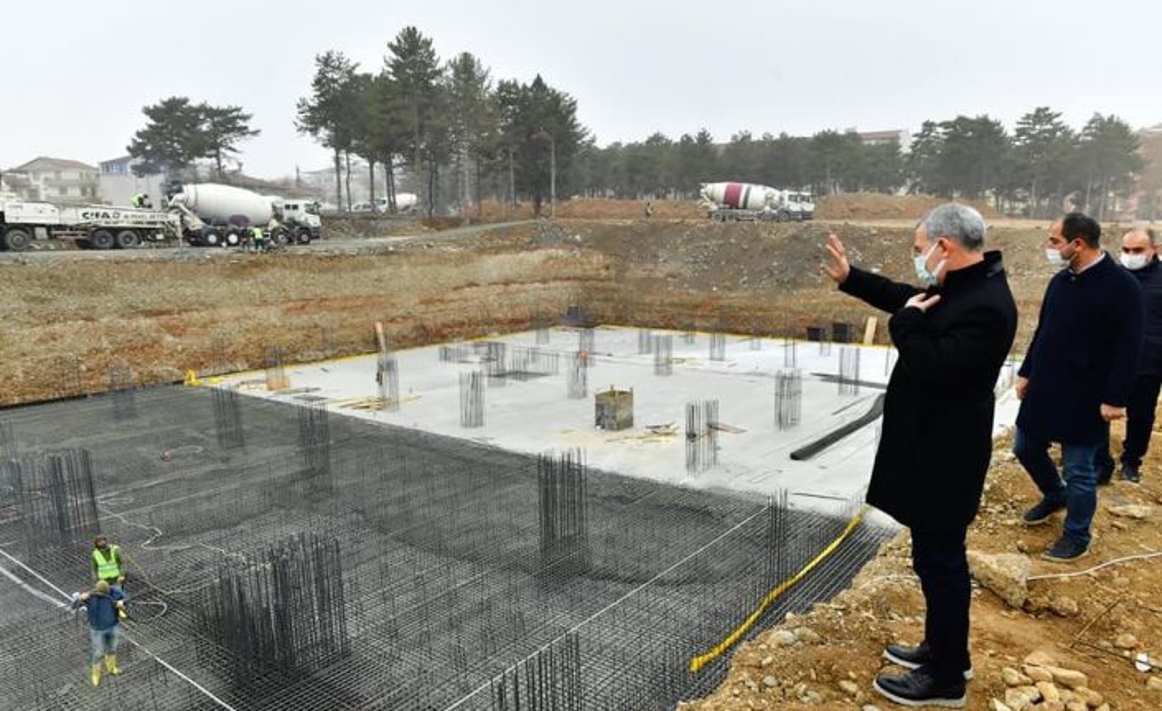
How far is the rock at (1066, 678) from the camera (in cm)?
267.6
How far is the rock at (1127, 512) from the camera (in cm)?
421.9
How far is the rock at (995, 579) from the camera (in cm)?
350.8
